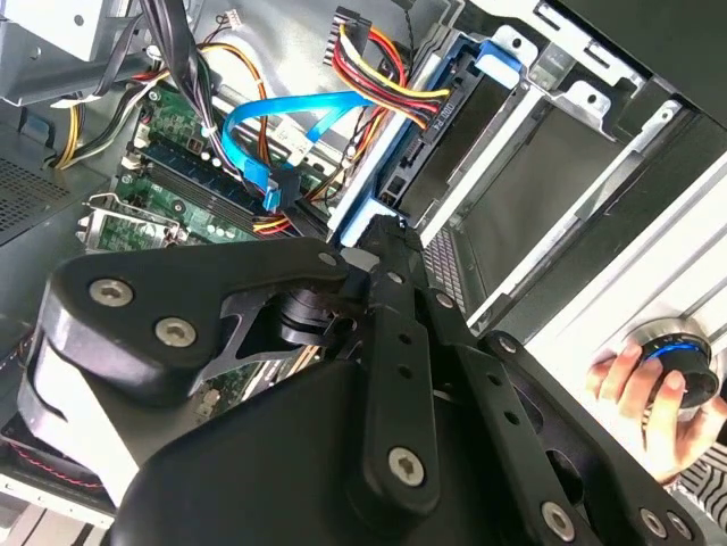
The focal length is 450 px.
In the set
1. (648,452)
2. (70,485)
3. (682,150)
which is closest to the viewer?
(682,150)

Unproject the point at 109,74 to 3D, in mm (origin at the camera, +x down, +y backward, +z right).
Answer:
(-106, -240, -135)

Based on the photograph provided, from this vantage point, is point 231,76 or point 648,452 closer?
point 231,76

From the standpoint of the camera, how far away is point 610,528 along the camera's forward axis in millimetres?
80

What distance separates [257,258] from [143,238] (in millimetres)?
320

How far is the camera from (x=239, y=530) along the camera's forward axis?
0.05 metres

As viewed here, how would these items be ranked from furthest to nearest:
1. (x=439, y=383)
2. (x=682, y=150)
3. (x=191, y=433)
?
(x=682, y=150), (x=439, y=383), (x=191, y=433)

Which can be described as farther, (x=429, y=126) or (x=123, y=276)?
(x=429, y=126)

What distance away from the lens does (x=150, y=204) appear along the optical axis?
358mm

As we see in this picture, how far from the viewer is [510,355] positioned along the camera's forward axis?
0.371ft

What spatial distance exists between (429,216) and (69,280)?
15.6 centimetres

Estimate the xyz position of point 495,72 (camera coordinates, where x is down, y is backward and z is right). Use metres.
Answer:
(-0.072, -0.162, 0.049)

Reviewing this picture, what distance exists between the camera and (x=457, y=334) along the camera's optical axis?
114mm

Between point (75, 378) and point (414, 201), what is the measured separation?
156 mm

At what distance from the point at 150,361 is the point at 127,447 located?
1.2 centimetres

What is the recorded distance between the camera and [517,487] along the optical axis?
68mm

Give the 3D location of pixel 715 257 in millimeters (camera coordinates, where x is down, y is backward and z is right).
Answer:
(-11, -368, 292)

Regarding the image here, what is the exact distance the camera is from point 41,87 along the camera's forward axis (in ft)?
0.67

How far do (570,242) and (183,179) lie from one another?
26.1 centimetres

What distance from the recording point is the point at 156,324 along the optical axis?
0.07 meters

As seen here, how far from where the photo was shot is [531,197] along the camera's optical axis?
26.7 centimetres

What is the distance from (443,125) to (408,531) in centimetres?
14.8
